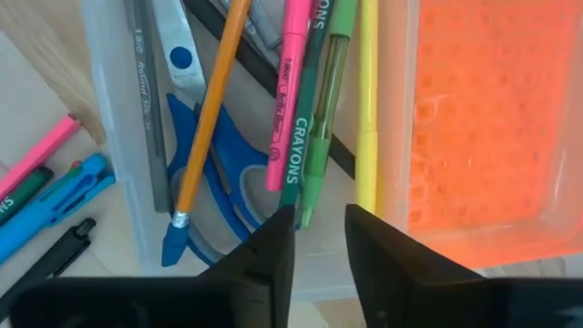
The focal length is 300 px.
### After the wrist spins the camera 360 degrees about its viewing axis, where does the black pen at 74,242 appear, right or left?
Left.

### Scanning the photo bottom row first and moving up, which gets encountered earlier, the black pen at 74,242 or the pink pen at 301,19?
The black pen.

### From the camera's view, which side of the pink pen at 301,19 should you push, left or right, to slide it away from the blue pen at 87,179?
Left.

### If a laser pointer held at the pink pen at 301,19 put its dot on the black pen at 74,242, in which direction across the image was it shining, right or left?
Left.

